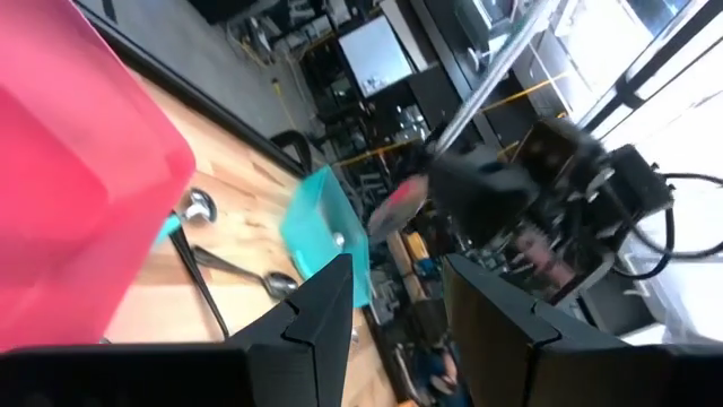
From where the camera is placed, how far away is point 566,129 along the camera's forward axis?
0.267 m

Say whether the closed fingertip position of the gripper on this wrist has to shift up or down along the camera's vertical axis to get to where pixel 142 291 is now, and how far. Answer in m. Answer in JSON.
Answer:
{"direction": "down", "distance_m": 0.041}

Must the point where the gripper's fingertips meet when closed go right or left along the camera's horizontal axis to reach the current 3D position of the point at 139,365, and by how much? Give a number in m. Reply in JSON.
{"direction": "left", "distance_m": 0.032}

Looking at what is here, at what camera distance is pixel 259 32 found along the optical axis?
3.864m

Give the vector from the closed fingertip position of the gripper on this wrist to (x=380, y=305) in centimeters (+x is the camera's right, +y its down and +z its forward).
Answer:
(2.4, 20.5, 72.3)

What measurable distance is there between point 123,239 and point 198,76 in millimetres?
2647

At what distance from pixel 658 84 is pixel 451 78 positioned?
3005mm

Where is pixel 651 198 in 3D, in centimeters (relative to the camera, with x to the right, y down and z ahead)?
(22.0, -0.7, 27.9)

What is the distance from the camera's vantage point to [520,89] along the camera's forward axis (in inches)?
184.91

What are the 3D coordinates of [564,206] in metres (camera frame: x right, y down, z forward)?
(0.155, 0.000, 0.284)

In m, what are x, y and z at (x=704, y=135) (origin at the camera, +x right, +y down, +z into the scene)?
(2.473, -0.524, 2.643)

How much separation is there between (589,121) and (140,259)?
293.9 centimetres

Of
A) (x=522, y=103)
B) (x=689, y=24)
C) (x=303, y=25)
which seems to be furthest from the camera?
(x=522, y=103)

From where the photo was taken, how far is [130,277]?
0.174 metres

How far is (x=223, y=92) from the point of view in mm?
2780

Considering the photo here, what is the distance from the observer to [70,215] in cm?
23.3

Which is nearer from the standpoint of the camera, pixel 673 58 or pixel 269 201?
pixel 269 201

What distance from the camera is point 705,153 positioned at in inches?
105.54

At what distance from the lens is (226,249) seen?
1.270ft

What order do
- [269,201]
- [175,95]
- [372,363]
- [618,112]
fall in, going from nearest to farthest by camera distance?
[175,95]
[269,201]
[372,363]
[618,112]

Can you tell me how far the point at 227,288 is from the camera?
0.357 meters

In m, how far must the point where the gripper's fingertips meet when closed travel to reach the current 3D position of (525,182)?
0.191

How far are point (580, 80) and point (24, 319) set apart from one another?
4491 mm

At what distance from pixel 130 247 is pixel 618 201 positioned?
344 mm

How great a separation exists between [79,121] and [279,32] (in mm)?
4513

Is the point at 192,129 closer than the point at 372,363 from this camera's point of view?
Yes

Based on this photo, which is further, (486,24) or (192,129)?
(486,24)
